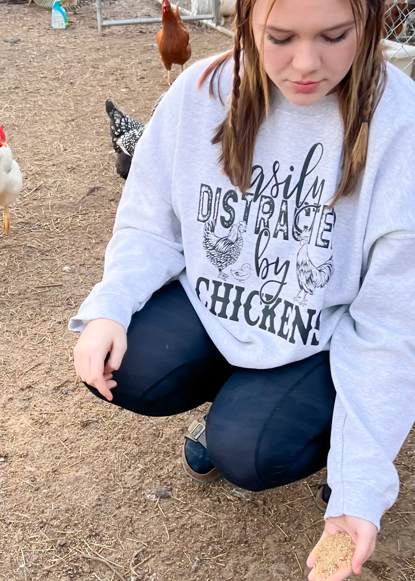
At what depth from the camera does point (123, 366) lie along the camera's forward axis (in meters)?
1.59

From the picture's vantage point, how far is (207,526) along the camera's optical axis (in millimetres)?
1801

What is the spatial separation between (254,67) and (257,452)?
810mm

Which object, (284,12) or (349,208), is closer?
(284,12)

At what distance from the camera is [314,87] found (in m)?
1.24

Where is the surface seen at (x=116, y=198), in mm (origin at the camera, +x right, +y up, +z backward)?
(-505, 512, -3703)

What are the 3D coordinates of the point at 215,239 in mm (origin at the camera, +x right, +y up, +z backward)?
(19, 119, -1551)

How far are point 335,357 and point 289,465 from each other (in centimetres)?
26

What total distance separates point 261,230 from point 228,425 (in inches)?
17.5

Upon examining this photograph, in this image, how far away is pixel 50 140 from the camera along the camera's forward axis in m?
4.40

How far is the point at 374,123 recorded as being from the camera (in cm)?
130

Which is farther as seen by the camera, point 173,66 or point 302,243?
point 173,66

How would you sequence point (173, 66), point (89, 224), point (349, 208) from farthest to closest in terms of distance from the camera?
1. point (173, 66)
2. point (89, 224)
3. point (349, 208)

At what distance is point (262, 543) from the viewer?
175cm

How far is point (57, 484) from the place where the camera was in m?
1.95

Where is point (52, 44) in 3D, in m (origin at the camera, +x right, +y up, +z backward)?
(-1.46, 2.32, -6.32)

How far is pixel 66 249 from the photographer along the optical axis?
324 centimetres

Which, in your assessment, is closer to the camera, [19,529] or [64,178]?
[19,529]

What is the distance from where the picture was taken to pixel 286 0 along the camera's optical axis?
44.6 inches

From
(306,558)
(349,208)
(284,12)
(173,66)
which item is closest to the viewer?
(284,12)

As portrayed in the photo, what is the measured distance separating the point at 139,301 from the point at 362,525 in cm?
72

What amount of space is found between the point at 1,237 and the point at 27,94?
7.00 feet

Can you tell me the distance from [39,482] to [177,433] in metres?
0.44
